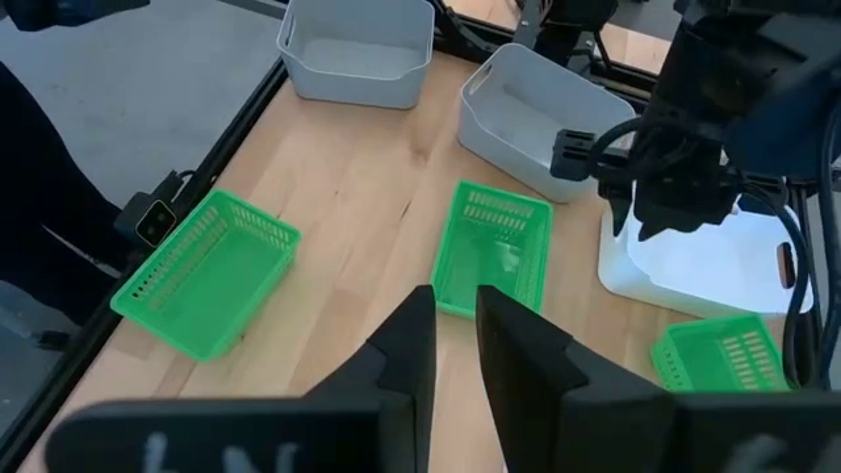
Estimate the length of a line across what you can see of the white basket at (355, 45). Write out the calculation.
Physical size ≈ 21.4 cm
Edges: (281, 54), (431, 54)
Size in pixels = 431 - 281 = 150 px
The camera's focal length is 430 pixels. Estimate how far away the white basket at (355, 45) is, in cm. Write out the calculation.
Distance = focal length * physical size / size in pixels = 430 * 21.4 / 150 = 61.3 cm
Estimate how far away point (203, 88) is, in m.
1.669
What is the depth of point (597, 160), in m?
0.372
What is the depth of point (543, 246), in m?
0.470
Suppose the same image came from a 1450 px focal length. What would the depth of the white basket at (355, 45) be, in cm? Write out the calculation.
Distance = focal length * physical size / size in pixels = 1450 * 21.4 / 150 = 206.9 cm
